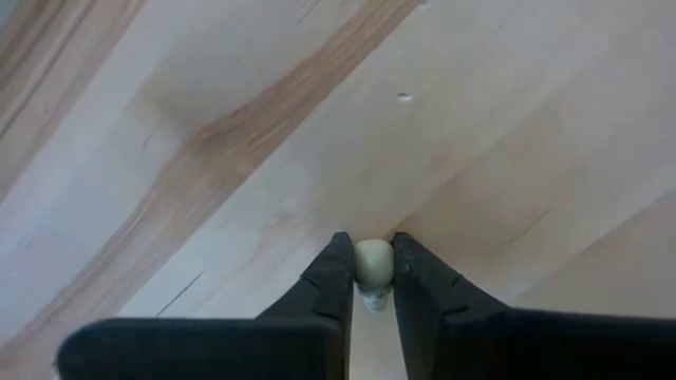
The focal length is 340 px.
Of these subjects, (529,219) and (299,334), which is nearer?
(299,334)

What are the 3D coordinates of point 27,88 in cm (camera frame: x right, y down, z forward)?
(-9.2, -3.1, 10.0)

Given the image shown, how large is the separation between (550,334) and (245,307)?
0.10 metres

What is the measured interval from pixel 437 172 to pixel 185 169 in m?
0.07

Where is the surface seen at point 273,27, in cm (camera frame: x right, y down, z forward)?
(-1.7, -4.3, 8.8)

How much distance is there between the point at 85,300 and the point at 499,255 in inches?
5.48

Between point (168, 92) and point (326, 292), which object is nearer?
point (326, 292)

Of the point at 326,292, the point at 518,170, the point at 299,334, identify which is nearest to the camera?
the point at 299,334

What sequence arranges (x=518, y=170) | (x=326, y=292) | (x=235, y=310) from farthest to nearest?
(x=235, y=310)
(x=518, y=170)
(x=326, y=292)

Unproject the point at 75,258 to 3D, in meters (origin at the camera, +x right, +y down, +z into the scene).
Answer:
(-0.090, 0.022, 0.115)

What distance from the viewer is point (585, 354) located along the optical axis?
0.04m

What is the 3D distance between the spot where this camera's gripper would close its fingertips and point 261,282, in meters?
0.04

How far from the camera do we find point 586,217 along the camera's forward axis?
9.3 centimetres

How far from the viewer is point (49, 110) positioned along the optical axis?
10.1 cm

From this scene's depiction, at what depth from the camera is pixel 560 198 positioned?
93 mm

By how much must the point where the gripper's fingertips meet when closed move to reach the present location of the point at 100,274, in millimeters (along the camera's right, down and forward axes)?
(-92, 9, 6)

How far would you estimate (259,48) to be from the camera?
9.0 cm

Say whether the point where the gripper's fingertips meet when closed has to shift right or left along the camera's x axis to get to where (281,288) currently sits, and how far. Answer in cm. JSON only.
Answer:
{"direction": "left", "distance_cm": 2.9}

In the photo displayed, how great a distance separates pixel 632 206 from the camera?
9.1 cm

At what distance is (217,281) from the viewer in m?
0.11

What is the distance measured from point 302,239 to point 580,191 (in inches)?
3.10

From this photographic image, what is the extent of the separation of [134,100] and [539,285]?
0.13 m

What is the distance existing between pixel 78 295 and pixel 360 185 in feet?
0.35

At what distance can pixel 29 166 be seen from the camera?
10.7 cm

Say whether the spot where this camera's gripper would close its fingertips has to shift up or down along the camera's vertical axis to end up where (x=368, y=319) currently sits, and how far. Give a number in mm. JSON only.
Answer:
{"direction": "down", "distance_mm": 22}

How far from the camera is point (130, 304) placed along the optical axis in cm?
11.8

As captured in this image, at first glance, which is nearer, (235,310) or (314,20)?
(314,20)
